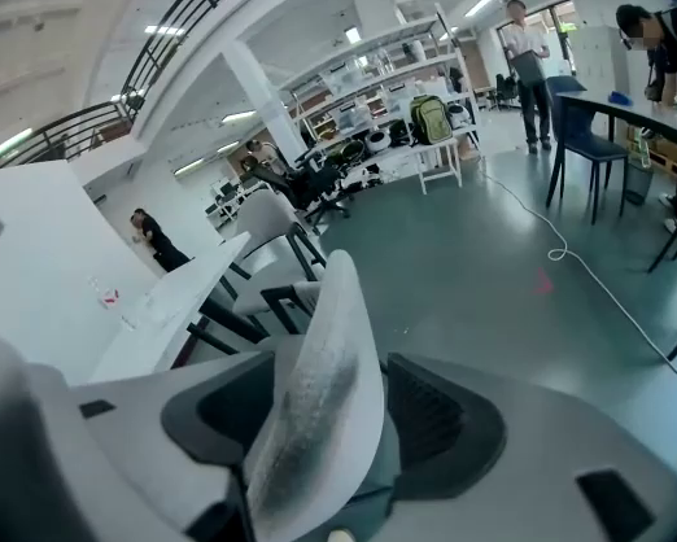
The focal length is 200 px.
closer one? the white table @ <169, 311> / the point at <188, 169> Answer: It looks like the white table @ <169, 311> is nearer.
How much is the distance from the point at <171, 135> to the point at <174, 352>, in feet? Answer: Straight line: 16.0 ft.
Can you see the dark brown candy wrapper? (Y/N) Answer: N
The point at <195, 162> — depth, in feet? Answer: The camera is 13.5 ft from the point at <195, 162>.
